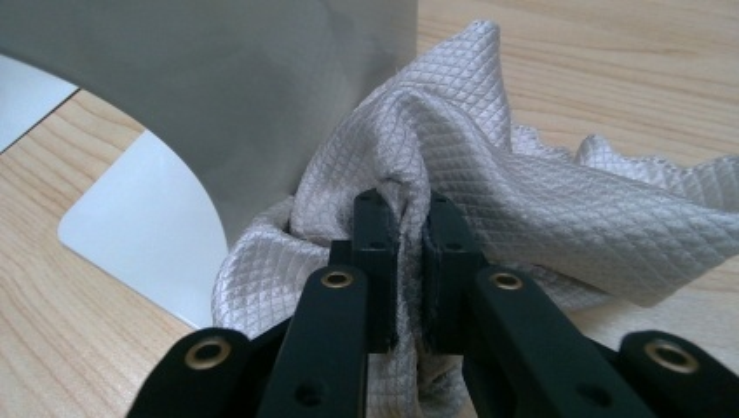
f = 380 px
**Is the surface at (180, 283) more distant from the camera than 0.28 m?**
Nope

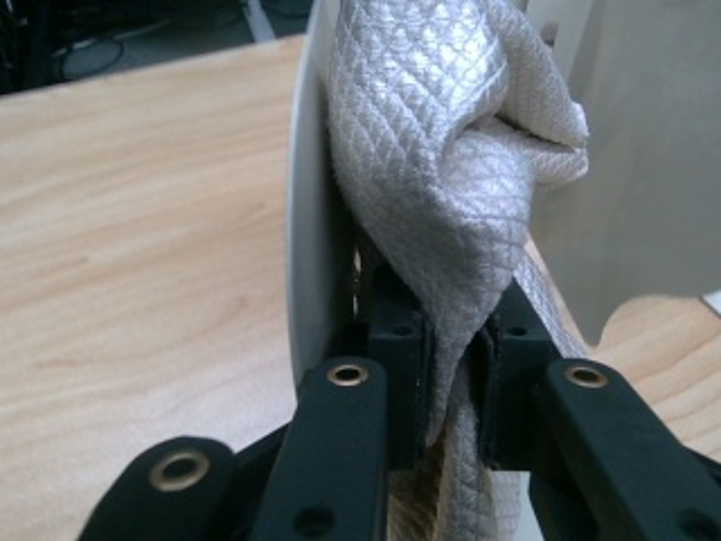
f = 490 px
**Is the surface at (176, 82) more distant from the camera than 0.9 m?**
Nope

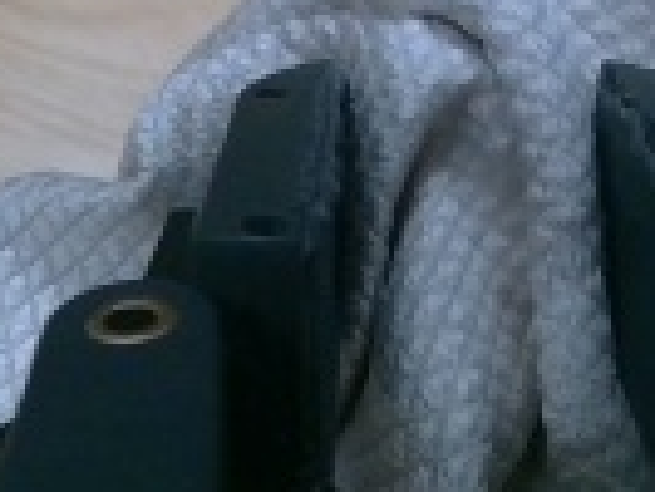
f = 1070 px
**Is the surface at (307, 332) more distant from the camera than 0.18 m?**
Nope

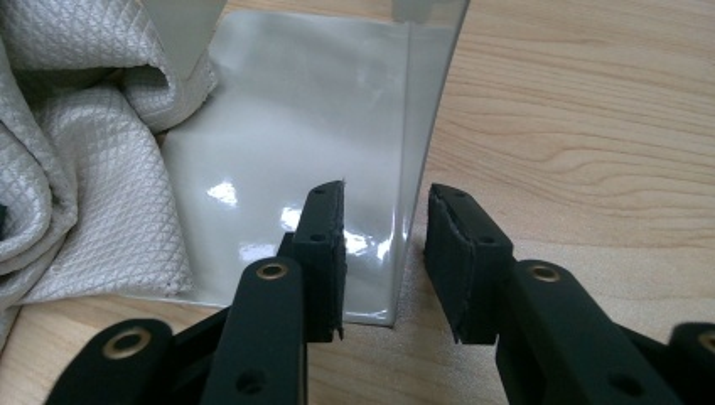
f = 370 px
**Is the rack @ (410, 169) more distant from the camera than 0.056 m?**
Yep

